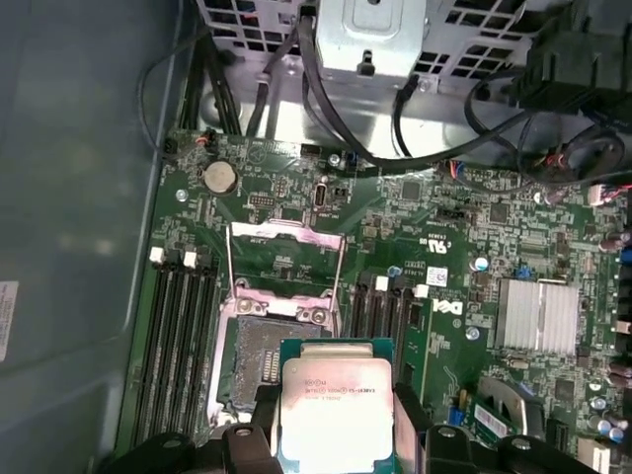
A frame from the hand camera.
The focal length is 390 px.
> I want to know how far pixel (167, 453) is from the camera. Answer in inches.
About 3.8 in
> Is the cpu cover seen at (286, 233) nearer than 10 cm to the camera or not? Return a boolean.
False
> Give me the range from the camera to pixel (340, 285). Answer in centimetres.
About 24.8 cm
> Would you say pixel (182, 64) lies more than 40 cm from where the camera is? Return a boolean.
False
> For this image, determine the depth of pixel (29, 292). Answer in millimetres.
About 152 mm
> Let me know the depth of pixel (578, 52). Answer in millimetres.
About 183 mm
